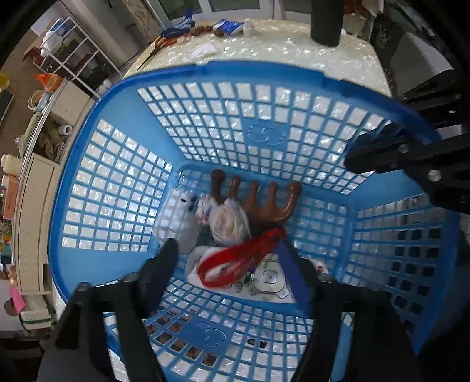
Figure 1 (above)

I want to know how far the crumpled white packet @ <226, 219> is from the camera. 5.8 inches
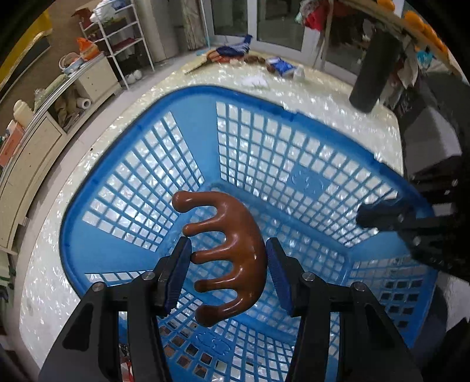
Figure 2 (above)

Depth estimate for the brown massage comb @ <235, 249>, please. 4.1 inches
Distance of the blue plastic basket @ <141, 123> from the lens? 4.4 inches
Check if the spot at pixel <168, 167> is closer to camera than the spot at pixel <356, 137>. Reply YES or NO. YES
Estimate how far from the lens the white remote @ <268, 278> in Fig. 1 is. 5.5 inches
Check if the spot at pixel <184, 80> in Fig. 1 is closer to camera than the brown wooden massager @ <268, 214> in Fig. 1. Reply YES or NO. YES
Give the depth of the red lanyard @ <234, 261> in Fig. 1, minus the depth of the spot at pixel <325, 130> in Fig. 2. 1.4 inches
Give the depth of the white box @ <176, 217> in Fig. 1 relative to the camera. 6.5 inches
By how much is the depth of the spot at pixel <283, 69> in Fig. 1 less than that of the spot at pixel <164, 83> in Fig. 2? 11.4 inches
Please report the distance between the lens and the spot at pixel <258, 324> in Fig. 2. 6.3 inches
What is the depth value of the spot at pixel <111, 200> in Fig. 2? 4.4 inches
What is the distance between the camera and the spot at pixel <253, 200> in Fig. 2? 8.7 inches
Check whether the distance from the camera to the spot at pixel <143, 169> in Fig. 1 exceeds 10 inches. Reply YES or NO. NO
